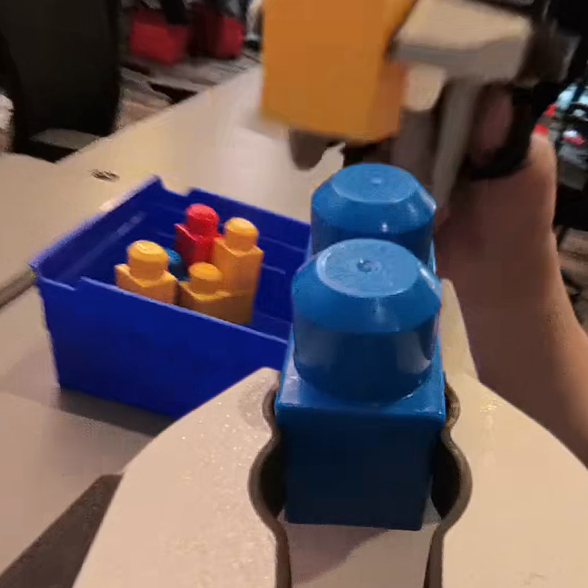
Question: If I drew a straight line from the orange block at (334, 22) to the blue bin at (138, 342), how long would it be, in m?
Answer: About 0.293 meters apart.

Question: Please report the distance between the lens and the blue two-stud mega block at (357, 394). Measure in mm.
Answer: Roughly 102 millimeters from the viewpoint.

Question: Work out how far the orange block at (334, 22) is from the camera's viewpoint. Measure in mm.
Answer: Roughly 154 millimeters.

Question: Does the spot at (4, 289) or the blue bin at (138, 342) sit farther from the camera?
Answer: The spot at (4, 289) sits farther back.

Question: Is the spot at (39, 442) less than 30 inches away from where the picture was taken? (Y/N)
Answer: Y.

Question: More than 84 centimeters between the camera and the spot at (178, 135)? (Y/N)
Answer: Y.

